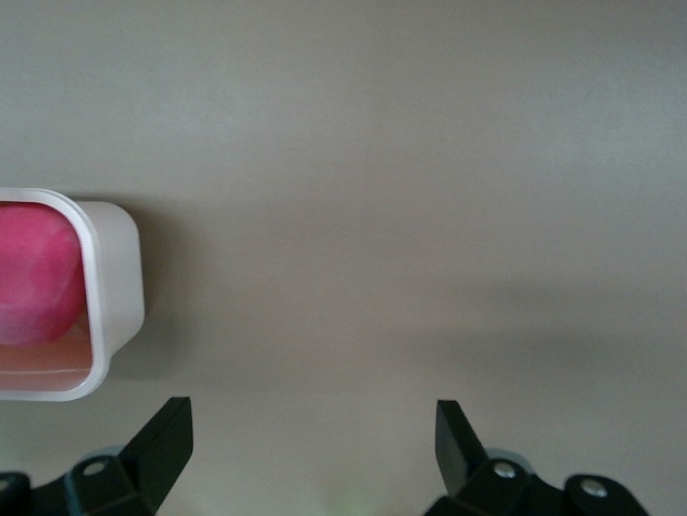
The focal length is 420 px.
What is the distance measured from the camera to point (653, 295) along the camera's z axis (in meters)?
0.556

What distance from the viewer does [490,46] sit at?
1.663 ft

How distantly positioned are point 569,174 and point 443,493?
49.6cm

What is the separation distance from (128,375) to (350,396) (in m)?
0.331

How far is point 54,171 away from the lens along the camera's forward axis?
559 mm

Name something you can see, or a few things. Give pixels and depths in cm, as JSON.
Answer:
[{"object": "hot-pink toy", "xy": [39, 274], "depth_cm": 42.5}, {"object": "box", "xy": [112, 278], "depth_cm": 46.9}]

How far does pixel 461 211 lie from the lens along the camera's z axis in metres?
0.547

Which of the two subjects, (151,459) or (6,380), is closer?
(151,459)

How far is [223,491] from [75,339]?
13.06 inches

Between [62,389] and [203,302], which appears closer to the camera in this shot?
[62,389]

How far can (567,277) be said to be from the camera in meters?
0.557

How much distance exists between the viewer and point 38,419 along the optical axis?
63.3 cm

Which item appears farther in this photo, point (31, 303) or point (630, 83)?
point (630, 83)

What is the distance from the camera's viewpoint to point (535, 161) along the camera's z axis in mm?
530

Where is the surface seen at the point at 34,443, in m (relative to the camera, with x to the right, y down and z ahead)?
(-0.484, 0.286, 0.641)

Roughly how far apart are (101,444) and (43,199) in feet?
1.360

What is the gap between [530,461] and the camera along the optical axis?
2.004ft

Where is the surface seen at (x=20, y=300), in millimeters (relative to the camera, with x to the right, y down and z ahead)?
(-338, 42, 428)
